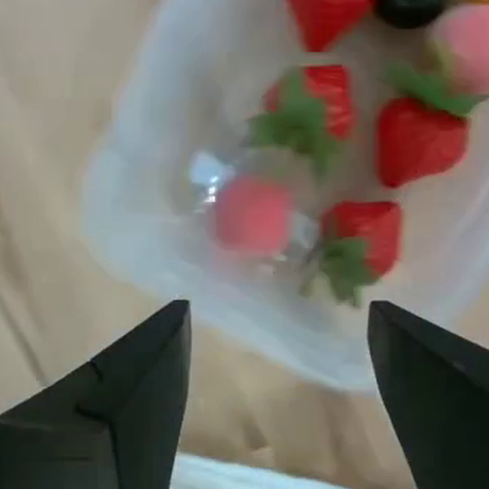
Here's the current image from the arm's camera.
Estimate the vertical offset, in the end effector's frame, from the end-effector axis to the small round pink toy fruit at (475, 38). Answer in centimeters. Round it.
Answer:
up 6 centimeters
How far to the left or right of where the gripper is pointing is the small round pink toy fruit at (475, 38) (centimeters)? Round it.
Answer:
right 6 centimeters
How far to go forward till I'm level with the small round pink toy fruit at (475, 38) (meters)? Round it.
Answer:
0.07 meters
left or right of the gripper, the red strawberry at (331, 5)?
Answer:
right
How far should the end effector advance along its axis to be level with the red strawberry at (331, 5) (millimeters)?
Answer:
76 millimeters
